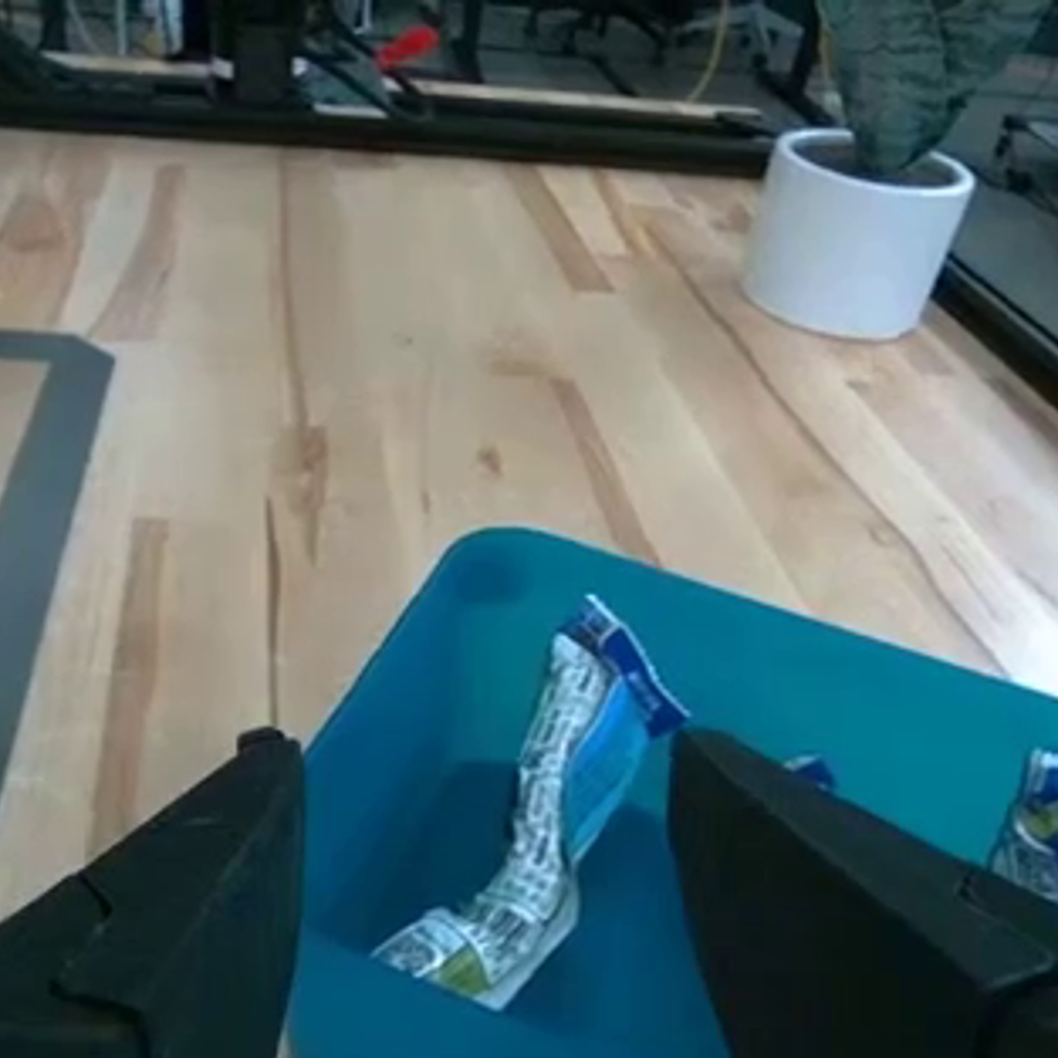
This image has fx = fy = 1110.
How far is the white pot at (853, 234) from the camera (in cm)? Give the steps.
True span ≈ 9.1 cm
Edge pixels: (757, 211), (943, 260)
Span in the image = √((943 - 757)² + (260 - 211)²) = 192 px
Depth = focal length × true span / span in the image = 1110 × 9.1 / 192 = 52.6 cm
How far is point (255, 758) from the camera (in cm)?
9.9
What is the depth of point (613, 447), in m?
0.435
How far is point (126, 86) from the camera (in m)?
0.694
